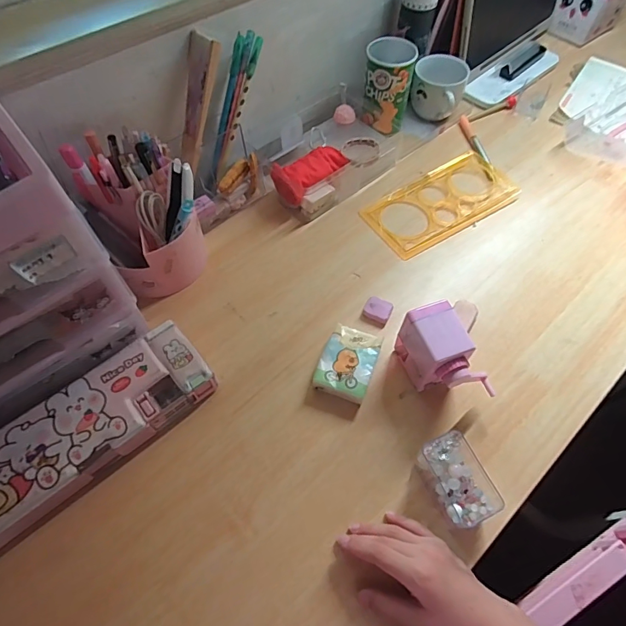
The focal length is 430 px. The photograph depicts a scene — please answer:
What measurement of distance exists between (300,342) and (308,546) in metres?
0.201

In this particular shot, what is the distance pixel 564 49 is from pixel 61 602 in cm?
112.4

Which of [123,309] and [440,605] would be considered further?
[123,309]

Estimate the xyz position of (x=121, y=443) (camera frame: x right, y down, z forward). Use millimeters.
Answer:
(-175, 119, 389)

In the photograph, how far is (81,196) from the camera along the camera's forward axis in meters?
0.456

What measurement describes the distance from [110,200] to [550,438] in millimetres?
515

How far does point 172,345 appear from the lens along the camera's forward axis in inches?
17.16

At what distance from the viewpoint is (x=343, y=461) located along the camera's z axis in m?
0.408

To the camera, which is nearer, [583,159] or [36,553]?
[36,553]

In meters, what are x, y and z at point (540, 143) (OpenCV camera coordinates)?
(0.346, -0.258, 0.648)

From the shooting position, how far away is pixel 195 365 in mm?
423

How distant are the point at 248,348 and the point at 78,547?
236 mm

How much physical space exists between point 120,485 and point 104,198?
0.965 feet

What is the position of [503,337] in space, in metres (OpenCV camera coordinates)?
(0.215, 0.027, 0.478)

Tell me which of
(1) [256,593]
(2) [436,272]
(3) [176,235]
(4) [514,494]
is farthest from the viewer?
(2) [436,272]

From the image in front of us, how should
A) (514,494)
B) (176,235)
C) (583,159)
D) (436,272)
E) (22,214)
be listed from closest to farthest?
(22,214) < (514,494) < (176,235) < (436,272) < (583,159)

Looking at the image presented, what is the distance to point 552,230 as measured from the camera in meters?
0.566

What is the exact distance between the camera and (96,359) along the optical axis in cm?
42.2

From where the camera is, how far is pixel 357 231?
0.556 meters

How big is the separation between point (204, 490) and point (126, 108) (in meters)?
0.413

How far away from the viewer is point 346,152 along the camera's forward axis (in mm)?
584

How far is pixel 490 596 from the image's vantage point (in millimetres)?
336

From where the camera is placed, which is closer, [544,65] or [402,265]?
[402,265]
